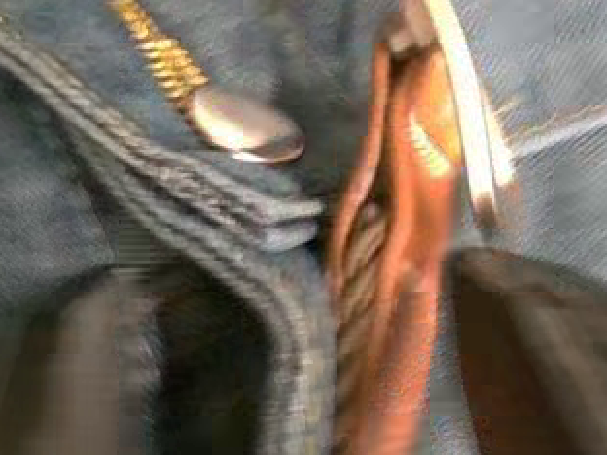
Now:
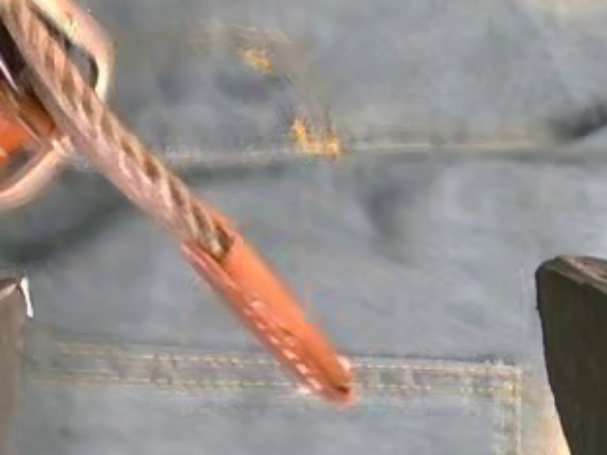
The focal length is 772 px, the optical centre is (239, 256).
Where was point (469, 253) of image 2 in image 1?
out of view
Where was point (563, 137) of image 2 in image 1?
out of view
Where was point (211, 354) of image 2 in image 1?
out of view
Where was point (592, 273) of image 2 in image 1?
on the gripper
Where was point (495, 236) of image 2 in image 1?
out of view
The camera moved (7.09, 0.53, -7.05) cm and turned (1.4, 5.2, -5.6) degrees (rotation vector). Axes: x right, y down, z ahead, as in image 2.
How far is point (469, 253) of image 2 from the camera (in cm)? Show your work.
Same point in image 1: out of view, so can't triangulate
Depth by eye: about 26.4 cm
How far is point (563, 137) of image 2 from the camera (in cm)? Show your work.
Same point in image 1: out of view, so can't triangulate
Depth by eye: about 29.8 cm
